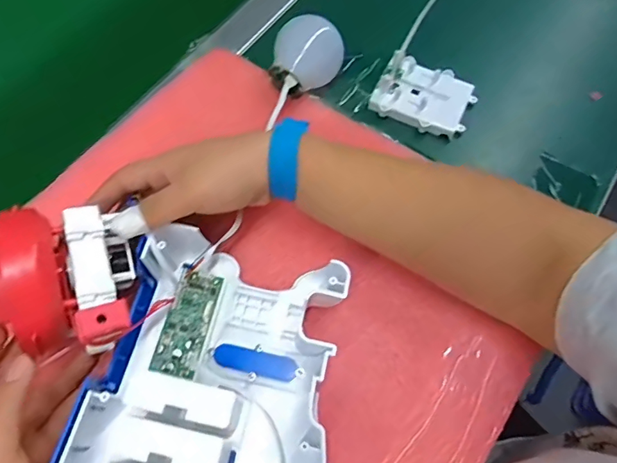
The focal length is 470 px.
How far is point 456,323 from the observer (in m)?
0.34

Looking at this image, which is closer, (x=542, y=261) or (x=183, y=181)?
(x=542, y=261)

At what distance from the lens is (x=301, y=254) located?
14.32 inches

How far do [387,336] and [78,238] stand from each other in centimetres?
21.2

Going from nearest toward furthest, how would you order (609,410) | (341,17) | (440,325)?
1. (609,410)
2. (440,325)
3. (341,17)

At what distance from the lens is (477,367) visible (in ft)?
1.06

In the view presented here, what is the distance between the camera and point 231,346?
0.31 metres

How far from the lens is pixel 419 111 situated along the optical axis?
418 millimetres

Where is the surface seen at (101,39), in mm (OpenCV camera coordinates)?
(-400, -371, 913)

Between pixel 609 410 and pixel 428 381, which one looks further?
pixel 428 381

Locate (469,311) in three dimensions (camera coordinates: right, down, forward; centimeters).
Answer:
(11.5, 5.7, 33.8)

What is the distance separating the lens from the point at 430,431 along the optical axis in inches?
12.03

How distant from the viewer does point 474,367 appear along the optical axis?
325mm

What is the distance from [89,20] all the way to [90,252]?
789 mm

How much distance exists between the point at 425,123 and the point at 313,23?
0.13 metres

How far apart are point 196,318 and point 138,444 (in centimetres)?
9.8

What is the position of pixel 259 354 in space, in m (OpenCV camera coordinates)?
(-0.032, 0.080, 0.308)

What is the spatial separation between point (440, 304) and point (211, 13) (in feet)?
2.55

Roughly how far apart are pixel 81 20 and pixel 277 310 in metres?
0.83

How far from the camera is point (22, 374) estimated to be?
25.1 cm

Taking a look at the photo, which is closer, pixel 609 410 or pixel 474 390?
pixel 609 410

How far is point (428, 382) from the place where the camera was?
0.32 metres

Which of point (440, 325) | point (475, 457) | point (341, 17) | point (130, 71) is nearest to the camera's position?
point (475, 457)
